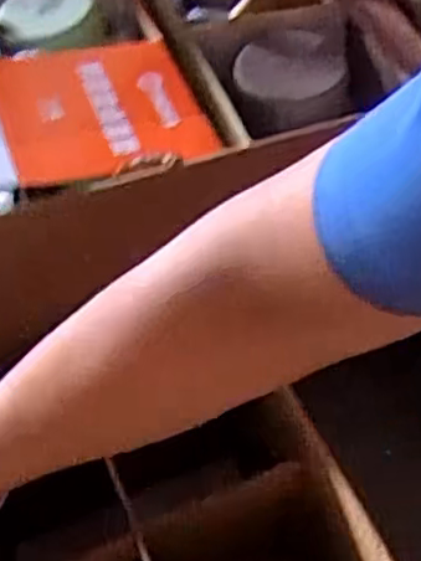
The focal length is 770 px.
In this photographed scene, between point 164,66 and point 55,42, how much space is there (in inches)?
5.07

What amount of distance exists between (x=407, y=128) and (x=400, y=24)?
40.3 centimetres

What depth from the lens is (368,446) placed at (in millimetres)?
677

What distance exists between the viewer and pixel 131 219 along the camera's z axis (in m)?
0.539

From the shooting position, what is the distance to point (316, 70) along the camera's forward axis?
61.7 cm

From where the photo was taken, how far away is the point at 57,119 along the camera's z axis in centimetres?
56.5

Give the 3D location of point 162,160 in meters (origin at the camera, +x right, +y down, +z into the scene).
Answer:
(-0.033, -0.082, 0.533)

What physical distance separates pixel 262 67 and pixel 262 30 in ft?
0.117

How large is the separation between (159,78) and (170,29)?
0.073m

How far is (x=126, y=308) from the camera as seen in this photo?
0.314m

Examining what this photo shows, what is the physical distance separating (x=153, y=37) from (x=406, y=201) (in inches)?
18.64

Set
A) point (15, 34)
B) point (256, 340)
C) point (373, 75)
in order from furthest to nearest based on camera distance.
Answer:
point (15, 34)
point (373, 75)
point (256, 340)

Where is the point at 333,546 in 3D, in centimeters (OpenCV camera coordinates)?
(10.4, 22.6, 64.8)

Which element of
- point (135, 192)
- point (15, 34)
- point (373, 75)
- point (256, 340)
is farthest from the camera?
point (15, 34)

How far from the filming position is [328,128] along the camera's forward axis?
55.2 cm

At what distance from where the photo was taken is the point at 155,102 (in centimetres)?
61.4

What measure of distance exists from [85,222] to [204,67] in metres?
0.191

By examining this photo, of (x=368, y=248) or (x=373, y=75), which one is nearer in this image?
(x=368, y=248)

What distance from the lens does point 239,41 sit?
0.647 metres

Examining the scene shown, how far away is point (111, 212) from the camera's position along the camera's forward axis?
0.534m

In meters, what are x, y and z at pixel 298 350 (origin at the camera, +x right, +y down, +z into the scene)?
(0.034, 0.027, 0.300)

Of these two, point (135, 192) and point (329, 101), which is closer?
point (135, 192)
